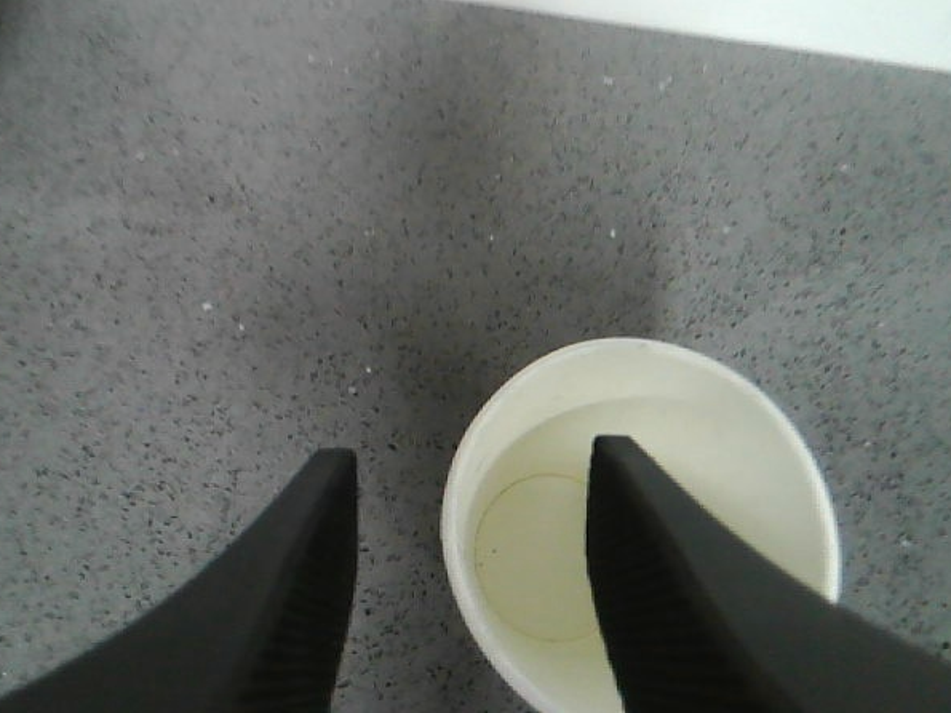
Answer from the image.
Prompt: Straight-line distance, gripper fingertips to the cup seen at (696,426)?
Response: ~103 mm

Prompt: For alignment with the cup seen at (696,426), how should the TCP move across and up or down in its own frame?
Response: right 60 mm, down 35 mm

